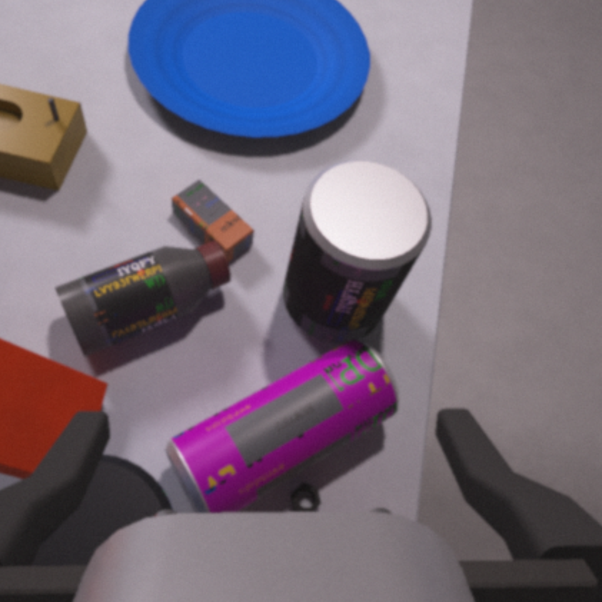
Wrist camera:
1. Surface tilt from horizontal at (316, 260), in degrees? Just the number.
90
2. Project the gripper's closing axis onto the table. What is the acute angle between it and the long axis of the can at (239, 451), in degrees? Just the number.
31
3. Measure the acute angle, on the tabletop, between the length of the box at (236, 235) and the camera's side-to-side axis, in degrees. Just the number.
45
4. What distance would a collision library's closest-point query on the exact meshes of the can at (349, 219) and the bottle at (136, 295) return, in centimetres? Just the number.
4
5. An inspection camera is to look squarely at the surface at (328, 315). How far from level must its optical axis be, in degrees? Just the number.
0
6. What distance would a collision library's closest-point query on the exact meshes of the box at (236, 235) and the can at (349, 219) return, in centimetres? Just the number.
3
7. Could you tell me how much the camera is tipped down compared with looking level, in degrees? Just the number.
62
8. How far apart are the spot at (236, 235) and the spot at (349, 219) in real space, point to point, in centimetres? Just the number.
12
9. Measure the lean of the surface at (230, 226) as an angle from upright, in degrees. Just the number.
90
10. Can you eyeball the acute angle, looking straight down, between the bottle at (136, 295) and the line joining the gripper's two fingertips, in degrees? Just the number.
28
